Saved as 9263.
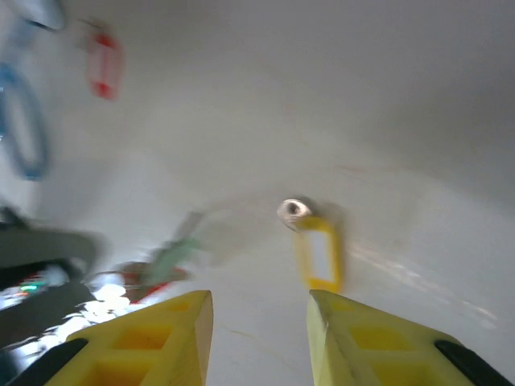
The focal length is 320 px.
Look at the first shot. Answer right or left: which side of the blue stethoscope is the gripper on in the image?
right
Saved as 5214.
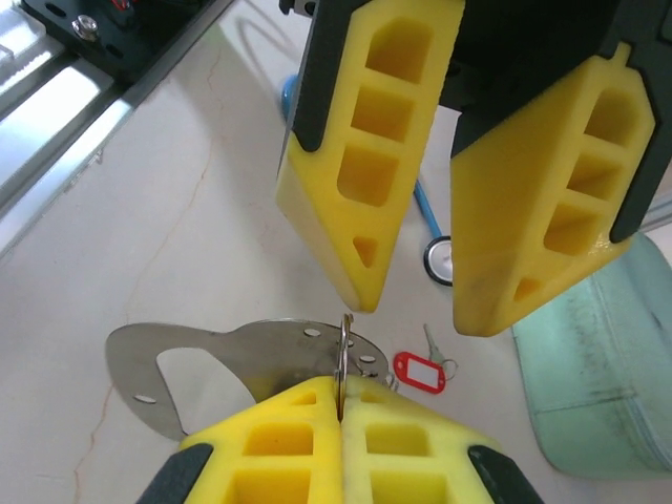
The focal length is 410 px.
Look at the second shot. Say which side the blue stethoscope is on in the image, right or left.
right
